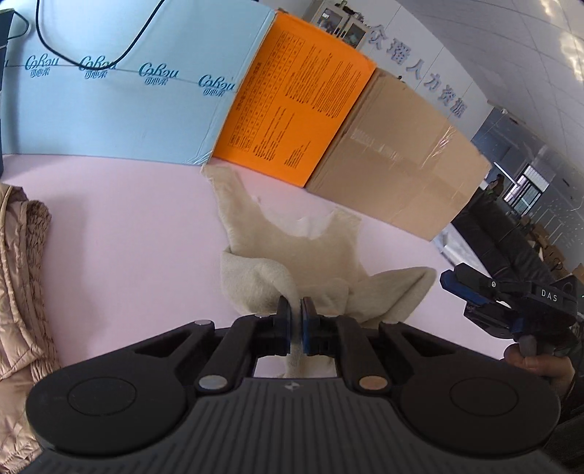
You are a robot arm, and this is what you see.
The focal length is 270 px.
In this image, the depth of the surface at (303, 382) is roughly 0.062m.
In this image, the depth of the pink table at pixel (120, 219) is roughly 0.276m.
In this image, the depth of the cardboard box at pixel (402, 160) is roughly 0.520m.
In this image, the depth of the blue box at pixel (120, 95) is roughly 0.275m.
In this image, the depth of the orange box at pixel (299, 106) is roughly 0.437m.
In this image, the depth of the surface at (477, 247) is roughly 1.598m.
